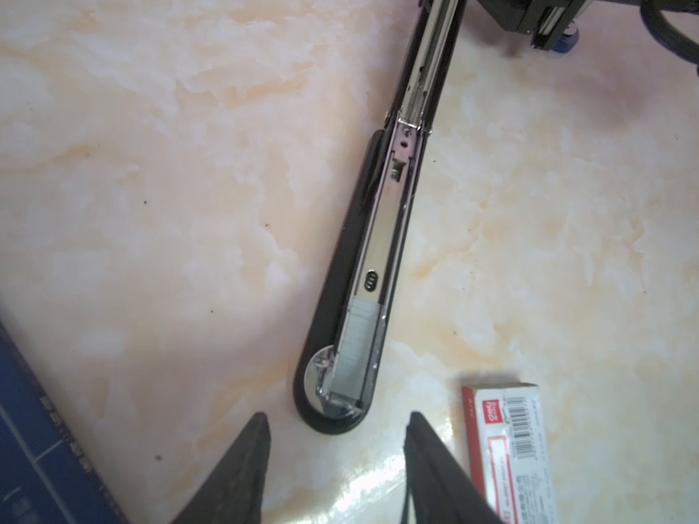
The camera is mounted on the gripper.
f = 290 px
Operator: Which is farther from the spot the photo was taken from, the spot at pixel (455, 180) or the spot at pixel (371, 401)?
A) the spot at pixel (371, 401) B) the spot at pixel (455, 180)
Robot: B
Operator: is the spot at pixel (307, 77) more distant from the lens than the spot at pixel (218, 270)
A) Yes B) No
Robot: A
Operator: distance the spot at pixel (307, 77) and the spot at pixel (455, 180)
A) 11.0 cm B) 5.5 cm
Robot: A
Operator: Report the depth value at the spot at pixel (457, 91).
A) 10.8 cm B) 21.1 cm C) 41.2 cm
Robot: B
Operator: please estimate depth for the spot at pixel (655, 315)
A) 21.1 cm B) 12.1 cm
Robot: A
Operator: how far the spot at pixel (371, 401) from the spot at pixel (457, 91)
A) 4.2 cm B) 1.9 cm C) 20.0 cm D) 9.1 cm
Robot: C
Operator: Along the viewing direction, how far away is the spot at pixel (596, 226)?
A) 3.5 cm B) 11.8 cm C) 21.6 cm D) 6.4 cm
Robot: C
